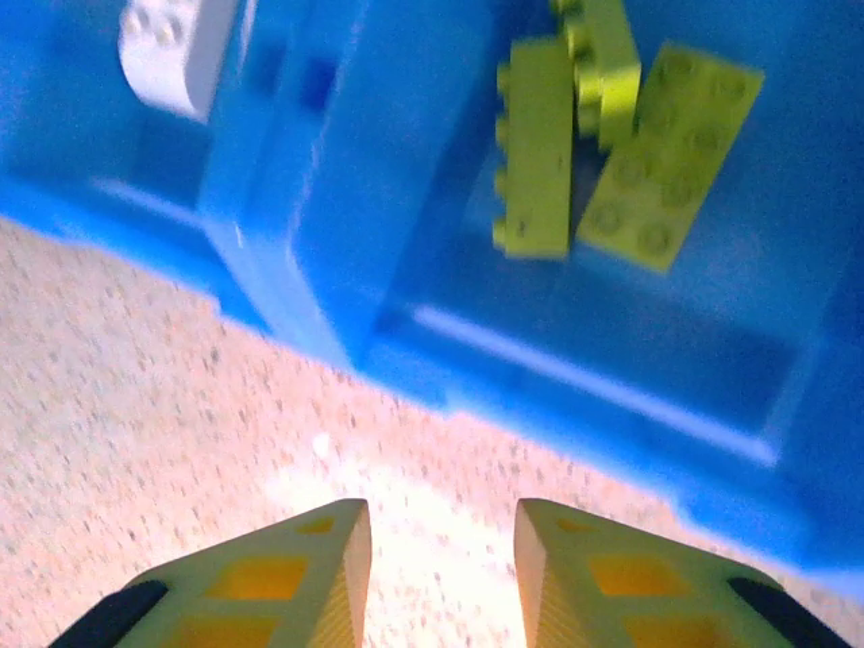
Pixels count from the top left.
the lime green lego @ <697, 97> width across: 3 cm
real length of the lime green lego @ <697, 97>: 6 cm
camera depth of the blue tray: 11 cm
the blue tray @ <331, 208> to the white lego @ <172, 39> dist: 15 cm
